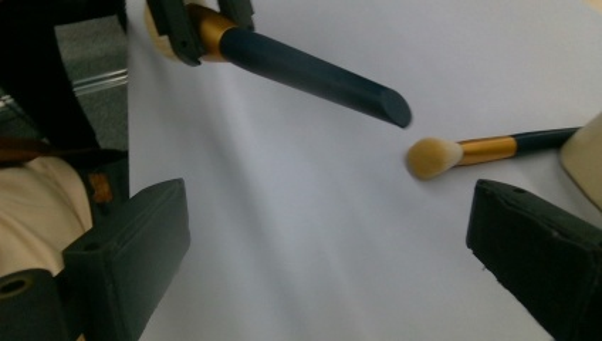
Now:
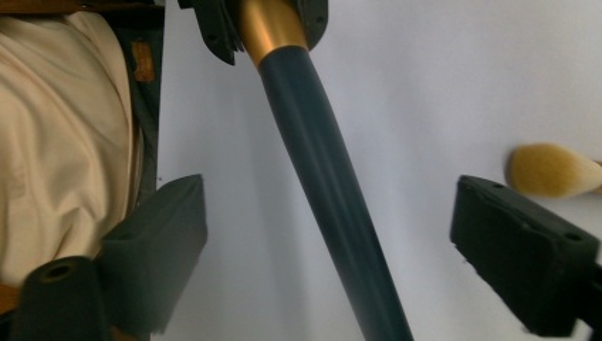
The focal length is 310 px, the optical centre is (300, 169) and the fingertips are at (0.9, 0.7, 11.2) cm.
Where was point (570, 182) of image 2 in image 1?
[444, 162]
